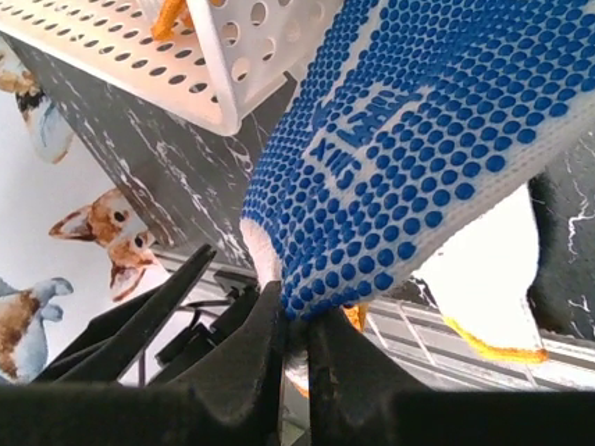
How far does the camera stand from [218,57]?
18.1 cm

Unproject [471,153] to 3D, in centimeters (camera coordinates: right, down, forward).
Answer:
(3.5, -1.4, 10.8)

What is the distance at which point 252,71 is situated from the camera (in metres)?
0.206

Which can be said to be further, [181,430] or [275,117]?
[275,117]

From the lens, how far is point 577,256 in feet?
0.799

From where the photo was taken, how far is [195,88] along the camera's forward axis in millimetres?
238

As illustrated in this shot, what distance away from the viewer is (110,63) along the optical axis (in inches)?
10.43

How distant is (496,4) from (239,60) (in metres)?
0.099

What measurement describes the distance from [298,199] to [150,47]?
0.544ft

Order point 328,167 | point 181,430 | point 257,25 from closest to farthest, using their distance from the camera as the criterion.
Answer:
point 181,430 → point 328,167 → point 257,25

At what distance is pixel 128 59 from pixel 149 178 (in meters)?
0.366

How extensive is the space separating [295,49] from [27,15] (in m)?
0.199

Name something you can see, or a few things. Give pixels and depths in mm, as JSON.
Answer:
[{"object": "blue dotted palm", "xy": [478, 91], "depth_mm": 115}]

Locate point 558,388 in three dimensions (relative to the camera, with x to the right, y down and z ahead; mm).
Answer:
(158, 100, 324)

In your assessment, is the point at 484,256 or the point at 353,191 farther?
the point at 484,256

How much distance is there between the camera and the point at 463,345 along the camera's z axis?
369mm

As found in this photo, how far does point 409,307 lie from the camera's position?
387 mm

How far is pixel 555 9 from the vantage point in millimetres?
116
